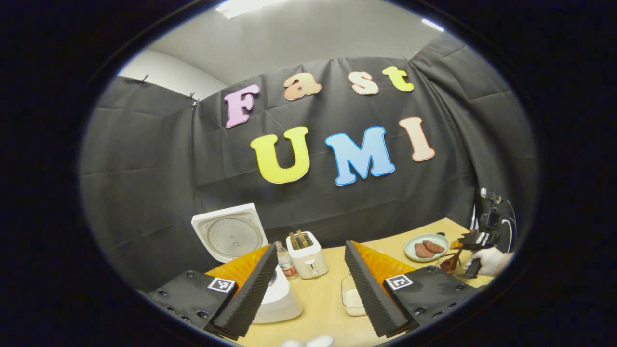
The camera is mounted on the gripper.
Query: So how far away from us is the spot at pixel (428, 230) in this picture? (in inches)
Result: 24.1 in
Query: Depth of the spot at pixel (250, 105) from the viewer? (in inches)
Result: 37.8 in
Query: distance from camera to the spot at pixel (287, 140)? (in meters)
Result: 0.914 m
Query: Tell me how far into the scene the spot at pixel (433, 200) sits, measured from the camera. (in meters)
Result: 0.755 m
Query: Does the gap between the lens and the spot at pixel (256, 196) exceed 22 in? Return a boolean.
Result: True
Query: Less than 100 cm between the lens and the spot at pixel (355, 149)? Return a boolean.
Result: True
